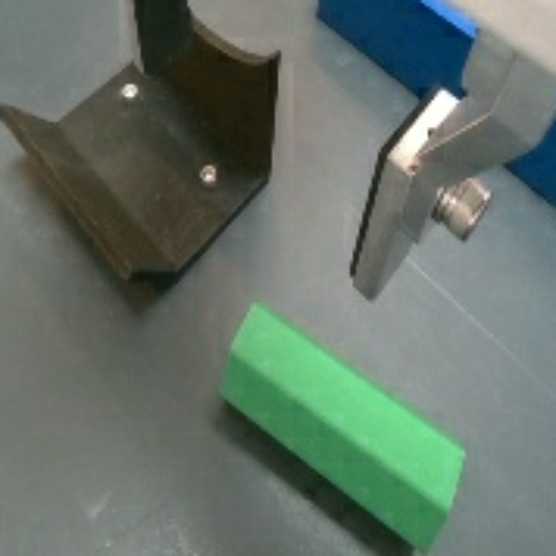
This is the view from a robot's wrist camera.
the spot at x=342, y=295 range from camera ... 11in.
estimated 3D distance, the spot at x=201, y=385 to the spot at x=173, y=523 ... 2in.
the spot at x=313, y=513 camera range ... 9in.
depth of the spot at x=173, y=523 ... 9in.
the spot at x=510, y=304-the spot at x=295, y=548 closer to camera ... The spot at x=295, y=548.
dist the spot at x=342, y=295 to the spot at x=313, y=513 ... 3in.
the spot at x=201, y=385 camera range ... 10in.
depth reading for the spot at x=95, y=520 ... 9in.
